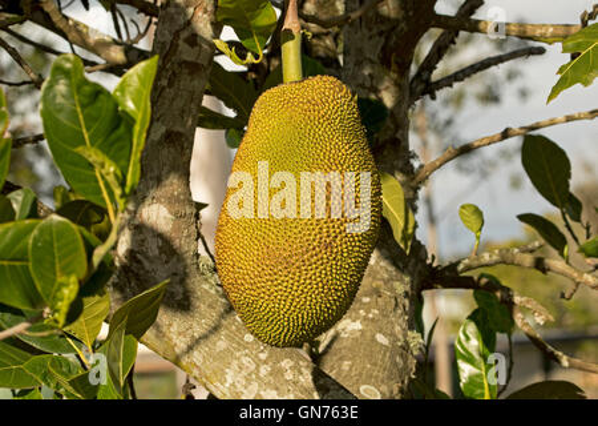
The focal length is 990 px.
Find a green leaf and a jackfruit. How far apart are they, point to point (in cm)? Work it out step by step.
Green leaf: at (83, 127), depth ≈ 106.9 cm
Jackfruit: at (293, 212), depth ≈ 132.8 cm
Offset across the image ≈ 24.3 cm
Depth offset = 132.8 − 106.9 = 25.9 cm
Straight-line distance = √(offset across the image² + depth offset²) = √(24.3² + 25.9²) = 35.5 cm
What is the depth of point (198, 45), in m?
1.411
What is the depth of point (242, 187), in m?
1.352
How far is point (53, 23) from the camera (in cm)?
189.0
